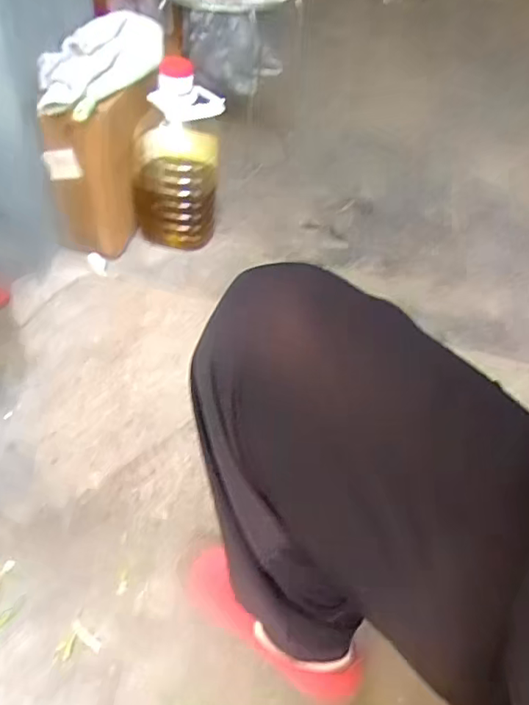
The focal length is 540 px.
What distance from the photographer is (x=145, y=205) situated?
98.9 cm

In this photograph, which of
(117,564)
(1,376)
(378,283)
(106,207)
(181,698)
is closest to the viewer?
(181,698)

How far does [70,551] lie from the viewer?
2.167 ft

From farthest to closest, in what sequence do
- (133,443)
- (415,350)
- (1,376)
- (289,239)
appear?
1. (289,239)
2. (1,376)
3. (133,443)
4. (415,350)

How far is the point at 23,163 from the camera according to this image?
2.828 ft

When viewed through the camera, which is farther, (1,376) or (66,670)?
(1,376)

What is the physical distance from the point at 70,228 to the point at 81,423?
0.378 meters

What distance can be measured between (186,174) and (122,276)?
8.31 inches

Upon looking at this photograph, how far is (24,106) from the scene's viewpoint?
793mm

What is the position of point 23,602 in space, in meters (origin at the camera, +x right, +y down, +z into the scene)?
(-0.271, 0.282, 0.610)

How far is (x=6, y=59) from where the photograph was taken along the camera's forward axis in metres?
0.743

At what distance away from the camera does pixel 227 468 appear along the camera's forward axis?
354mm

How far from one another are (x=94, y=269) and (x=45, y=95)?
0.925 feet

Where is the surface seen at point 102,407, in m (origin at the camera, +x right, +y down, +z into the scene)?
(-0.235, 0.080, 0.786)

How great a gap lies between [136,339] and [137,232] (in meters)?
0.268

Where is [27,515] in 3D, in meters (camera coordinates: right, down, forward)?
(-0.300, 0.207, 0.686)

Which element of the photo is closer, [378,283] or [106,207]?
[106,207]

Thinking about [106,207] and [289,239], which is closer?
[106,207]

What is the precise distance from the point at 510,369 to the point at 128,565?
2.208ft

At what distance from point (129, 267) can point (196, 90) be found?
13.33 inches

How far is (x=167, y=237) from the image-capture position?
103.6 centimetres

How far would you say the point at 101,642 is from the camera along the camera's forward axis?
589mm

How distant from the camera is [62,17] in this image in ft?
2.837
